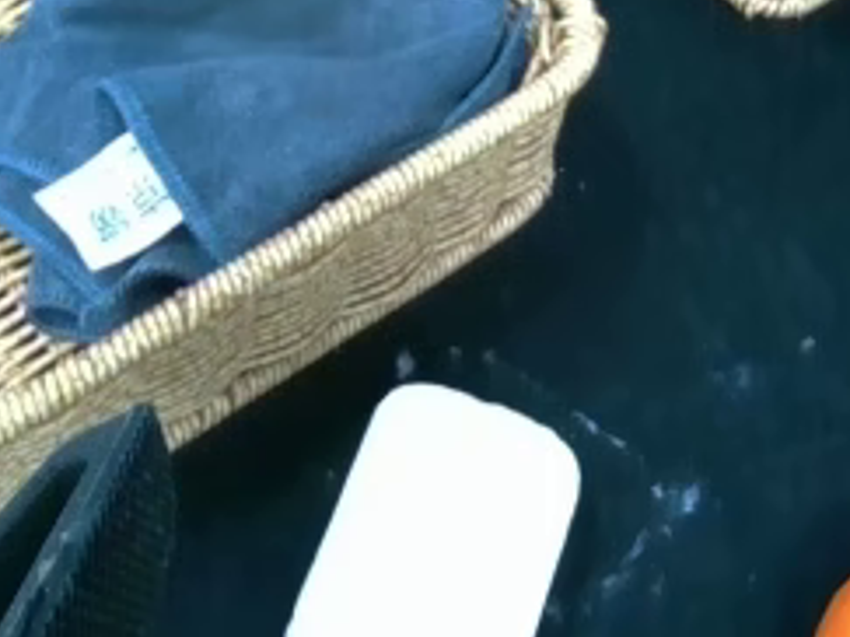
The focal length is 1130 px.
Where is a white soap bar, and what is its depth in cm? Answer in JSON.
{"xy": [414, 628], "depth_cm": 28.4}
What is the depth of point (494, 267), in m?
0.35
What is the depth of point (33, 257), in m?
0.32
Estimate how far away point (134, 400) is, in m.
0.27
